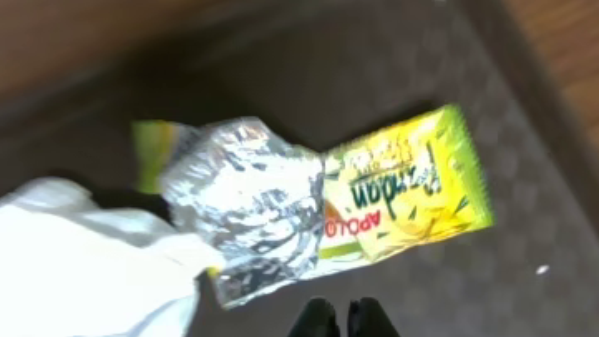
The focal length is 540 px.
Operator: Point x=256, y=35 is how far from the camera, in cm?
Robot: 26.2 cm from the camera.
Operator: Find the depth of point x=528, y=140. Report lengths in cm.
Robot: Somewhere near 25.6 cm.
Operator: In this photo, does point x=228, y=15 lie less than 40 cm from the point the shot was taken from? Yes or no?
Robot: yes
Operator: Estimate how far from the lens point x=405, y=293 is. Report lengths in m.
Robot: 0.245 m or so.
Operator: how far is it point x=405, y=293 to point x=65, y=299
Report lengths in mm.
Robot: Around 143 mm.
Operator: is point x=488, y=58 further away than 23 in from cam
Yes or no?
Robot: no
